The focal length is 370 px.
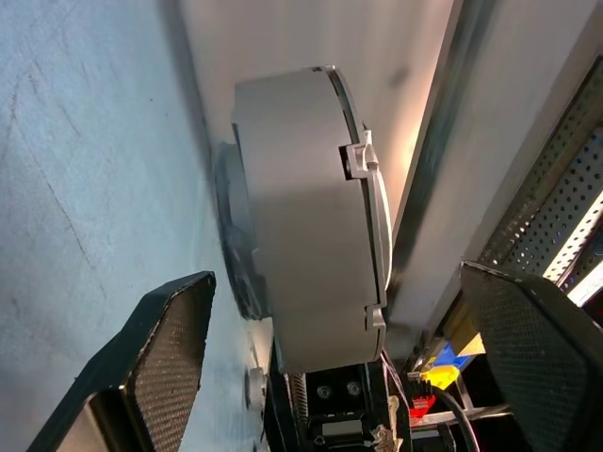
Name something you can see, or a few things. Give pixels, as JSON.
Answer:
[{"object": "assembly", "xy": [302, 245]}]

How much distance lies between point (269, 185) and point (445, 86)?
2.439ft

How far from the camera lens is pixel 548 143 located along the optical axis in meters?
0.65

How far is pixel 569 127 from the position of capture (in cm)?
59.6

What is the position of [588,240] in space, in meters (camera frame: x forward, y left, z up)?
(0.677, -0.533, -0.023)

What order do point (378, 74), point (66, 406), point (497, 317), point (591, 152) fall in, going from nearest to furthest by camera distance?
point (66, 406)
point (497, 317)
point (591, 152)
point (378, 74)

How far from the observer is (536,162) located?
2.252ft

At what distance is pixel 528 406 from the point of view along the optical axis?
7.6 cm

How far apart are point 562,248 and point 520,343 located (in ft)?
2.49

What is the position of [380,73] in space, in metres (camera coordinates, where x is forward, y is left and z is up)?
(0.759, -0.161, 0.320)

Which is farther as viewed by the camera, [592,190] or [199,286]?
[592,190]

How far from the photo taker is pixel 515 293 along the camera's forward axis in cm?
7.8

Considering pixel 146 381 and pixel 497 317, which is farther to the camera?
pixel 497 317

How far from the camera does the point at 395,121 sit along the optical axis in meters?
0.87

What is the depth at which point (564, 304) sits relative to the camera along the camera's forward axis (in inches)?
2.80

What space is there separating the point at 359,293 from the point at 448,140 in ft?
2.53

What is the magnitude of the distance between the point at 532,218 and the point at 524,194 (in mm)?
53

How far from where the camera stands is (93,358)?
66mm
